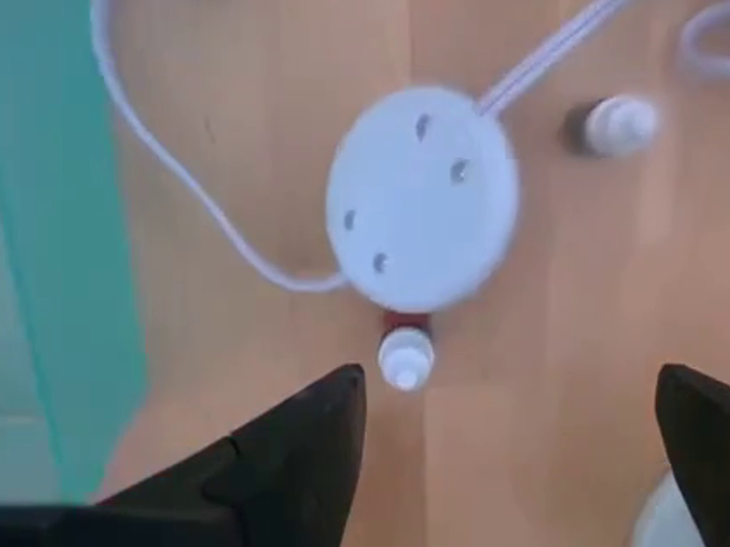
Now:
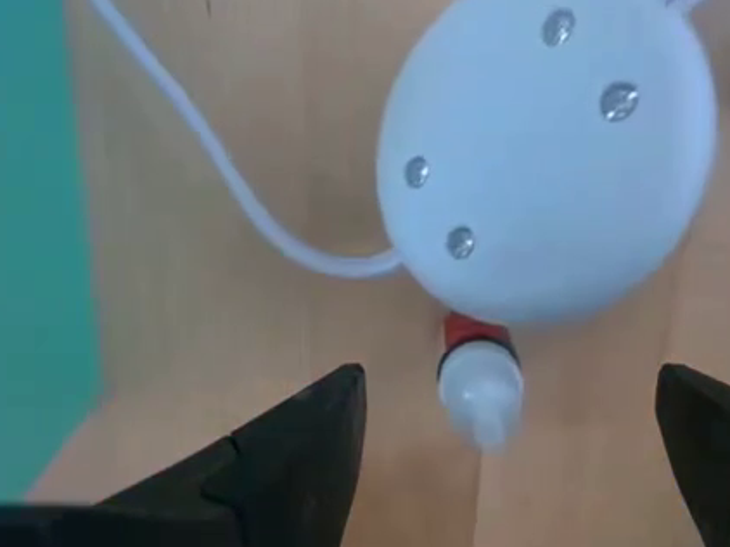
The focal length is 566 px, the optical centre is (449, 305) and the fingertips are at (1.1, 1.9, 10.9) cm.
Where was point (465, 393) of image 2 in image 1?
[394, 361]
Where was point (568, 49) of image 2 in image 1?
[431, 139]
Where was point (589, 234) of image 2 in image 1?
[453, 252]
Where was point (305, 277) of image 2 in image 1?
[284, 294]
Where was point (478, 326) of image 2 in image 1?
[404, 317]
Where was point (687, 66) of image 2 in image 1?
[496, 149]
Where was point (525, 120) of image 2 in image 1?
[411, 184]
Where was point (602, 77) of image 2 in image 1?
[451, 156]
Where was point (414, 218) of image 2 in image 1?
[352, 250]
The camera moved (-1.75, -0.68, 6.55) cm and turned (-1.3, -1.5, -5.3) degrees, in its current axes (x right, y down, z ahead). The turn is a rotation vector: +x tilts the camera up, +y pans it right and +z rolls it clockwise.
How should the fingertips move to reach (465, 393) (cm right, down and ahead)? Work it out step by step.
Match in image 1: (394, 361)
Lens distortion: small
With the camera's turn undone = (394, 361) rotated by (1.3, 1.5, 5.3) degrees = (405, 343)
Disparity in x = 405 - 465 = -60 px
Pixels from centre = 405 - 449 = -44 px
Depth = (focal length · move right - pixels from centre · move ahead) / disparity = (566 · (-1.75) - (-44) · 6.55) / (-60) = (-990.5 - (-288.2)) / (-60) = -702.3 / (-60) = 11.7 cm
Right of the camera = (x - centre x) · depth / focal length = (465 - 449) · 11.7 / 566 = 0.3 cm
Down from the camera = (y - centre y) · depth / focal length = (393 - 305) · 11.7 / 566 = 1.8 cm
Offset = (right, down, depth) - fingertips = (0.3, 1.8, 11.7) - (1.1, 1.9, 10.9) = (-0.8, -0.1, 0.8) cm
Between the fingers? maybe
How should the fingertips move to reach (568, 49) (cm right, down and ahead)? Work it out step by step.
Match in image 1: (431, 139)
Lens distortion: small
With the camera's turn undone = (431, 139) rotated by (1.3, 1.5, 5.3) degrees = (462, 125)
Disparity in x = 462 - 568 = -106 px
Pixels from centre = 462 - 449 = 13 px
Depth = (focal length · move right - pixels from centre · move ahead) / disparity = (566 · (-1.75) - 13 · 6.55) / (-106) = (-990.5 - 85.15) / (-106) = -1075.65 / (-106) = 10.1 cm
Right of the camera = (x - centre x) · depth / focal length = (568 - 449) · 10.1 / 566 = 2.1 cm
Down from the camera = (y - centre y) · depth / focal length = (49 - 305) · 10.1 / 566 = -4.6 cm
Offset = (right, down, depth) - fingertips = (2.1, -4.6, 10.1) - (1.1, 1.9, 10.9) = (1.0, -6.5, -0.8) cm
Between the fingers? no
